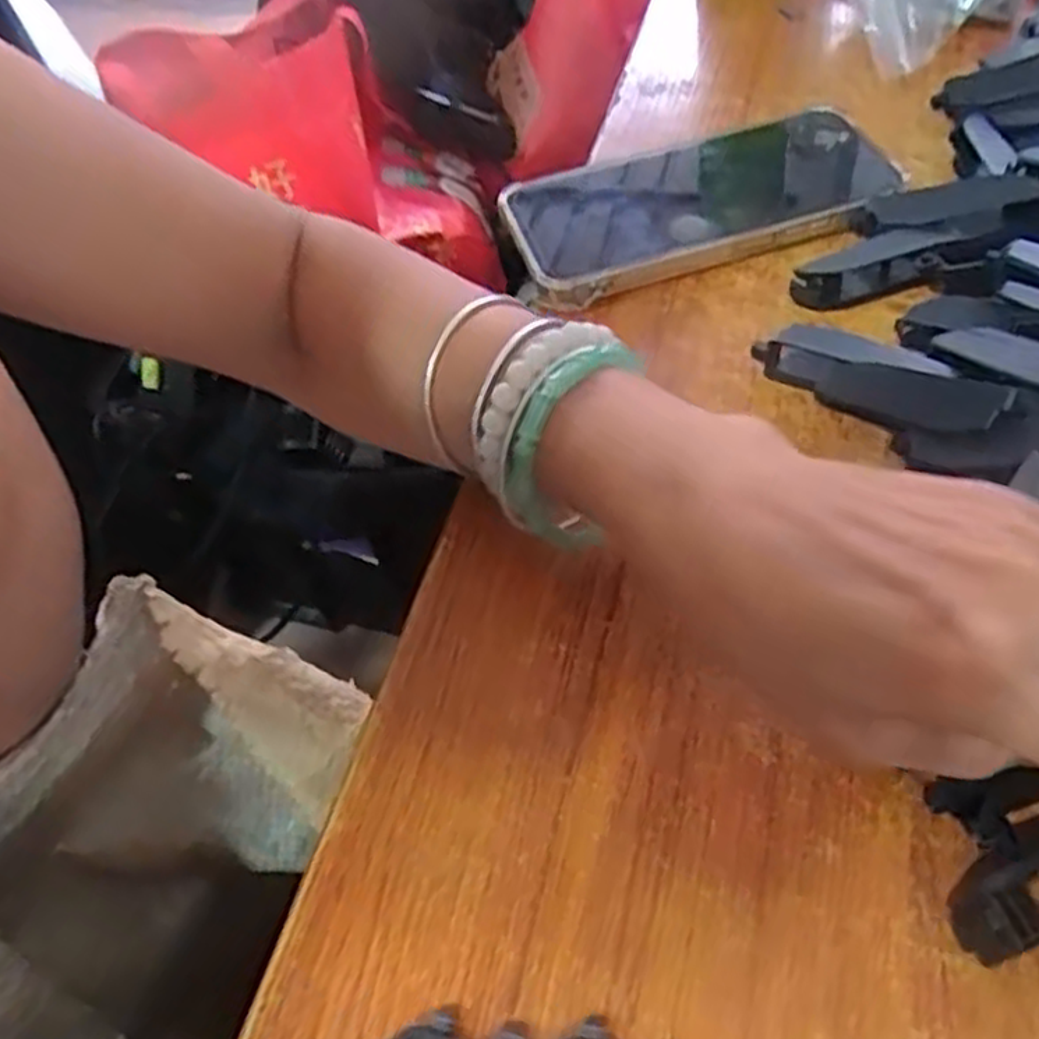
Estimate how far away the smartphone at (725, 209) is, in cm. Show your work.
Opposite edges: (517, 255), (882, 152)
Physical size across the view ≈ 16.4 cm
Size in pixels = √((882 − 517)² + (255 − 152)²) = 379 px
Focal length ≈ 920 px
Depth = focal length × physical size / size in pixels = 920 × 16.4 / 379 = 39.8 cm
